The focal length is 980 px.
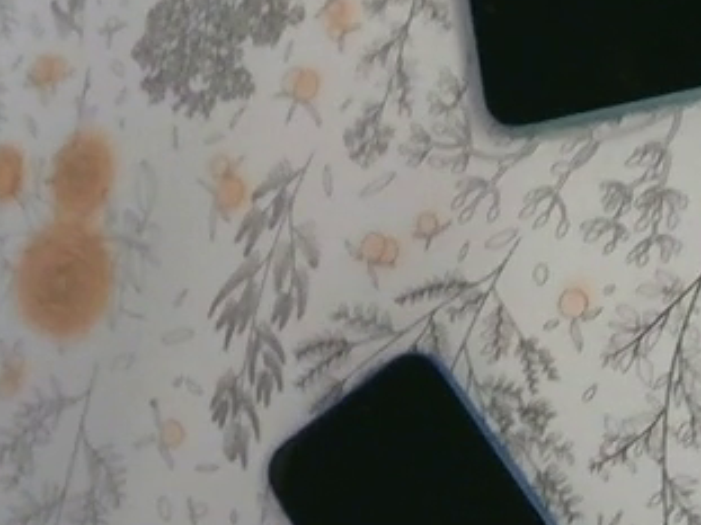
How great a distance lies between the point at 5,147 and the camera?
40.2cm

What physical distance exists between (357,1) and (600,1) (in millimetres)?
89

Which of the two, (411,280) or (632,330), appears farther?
(411,280)

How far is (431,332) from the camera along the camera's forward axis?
32.0cm

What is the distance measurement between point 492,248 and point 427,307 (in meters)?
0.029

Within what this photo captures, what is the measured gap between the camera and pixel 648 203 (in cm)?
29.9

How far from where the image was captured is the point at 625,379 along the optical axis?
29.5 centimetres

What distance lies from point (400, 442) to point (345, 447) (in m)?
0.019

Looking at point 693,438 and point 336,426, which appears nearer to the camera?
point 693,438

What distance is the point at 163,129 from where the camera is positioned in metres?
0.373

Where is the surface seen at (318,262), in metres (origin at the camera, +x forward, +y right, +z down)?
(0.340, -0.011, 0.000)

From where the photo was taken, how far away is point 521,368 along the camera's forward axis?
0.308 metres

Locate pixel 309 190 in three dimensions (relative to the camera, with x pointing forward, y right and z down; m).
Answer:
(0.345, -0.014, -0.026)

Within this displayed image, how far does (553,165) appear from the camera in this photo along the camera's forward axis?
0.313 m

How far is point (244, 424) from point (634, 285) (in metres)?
0.140

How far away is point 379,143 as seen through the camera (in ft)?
1.106

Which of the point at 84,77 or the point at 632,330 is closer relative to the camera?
the point at 632,330

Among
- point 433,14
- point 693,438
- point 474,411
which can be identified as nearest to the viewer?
point 693,438

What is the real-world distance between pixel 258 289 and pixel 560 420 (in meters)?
0.114

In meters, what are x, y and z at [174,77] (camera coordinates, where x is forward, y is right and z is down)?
(0.374, -0.068, -0.071)

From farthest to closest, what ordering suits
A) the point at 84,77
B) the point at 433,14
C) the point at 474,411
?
the point at 84,77, the point at 433,14, the point at 474,411

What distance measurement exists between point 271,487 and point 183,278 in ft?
0.276

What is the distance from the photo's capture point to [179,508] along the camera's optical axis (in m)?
0.346
